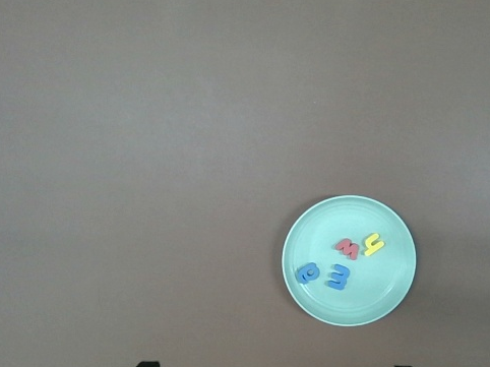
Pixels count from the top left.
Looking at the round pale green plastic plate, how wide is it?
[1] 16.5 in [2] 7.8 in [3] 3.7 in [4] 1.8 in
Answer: 2
